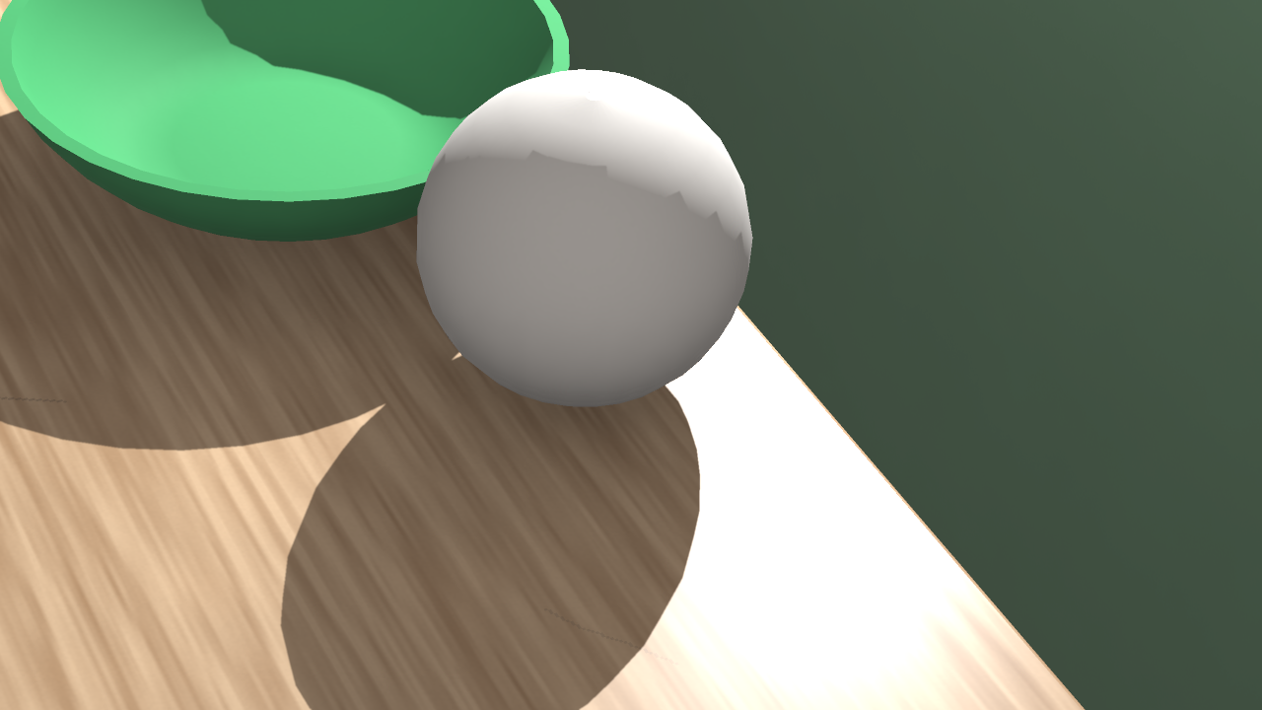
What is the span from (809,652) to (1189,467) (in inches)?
18.73

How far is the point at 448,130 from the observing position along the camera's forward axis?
0.504 meters

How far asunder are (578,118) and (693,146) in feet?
0.065

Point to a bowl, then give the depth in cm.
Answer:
(267, 100), 51.1 cm

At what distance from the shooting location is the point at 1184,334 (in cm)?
83.9

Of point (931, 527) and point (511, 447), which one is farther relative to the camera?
point (931, 527)

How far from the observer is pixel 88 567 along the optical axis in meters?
0.408

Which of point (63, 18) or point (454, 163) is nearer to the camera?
point (454, 163)

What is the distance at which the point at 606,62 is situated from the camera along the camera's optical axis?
1.193 m

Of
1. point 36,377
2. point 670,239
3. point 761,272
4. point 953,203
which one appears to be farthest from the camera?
point 761,272

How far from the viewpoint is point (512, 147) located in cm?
41.6

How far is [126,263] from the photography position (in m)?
0.472

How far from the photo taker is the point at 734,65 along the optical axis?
3.543 ft

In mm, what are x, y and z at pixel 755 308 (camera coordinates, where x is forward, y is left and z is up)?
(1113, -54, 20)

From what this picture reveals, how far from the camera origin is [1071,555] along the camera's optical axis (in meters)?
0.931

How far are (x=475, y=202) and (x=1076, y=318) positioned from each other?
0.509 meters

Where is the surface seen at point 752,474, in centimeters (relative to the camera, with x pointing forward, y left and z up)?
(43.7, -2.1, -2.0)
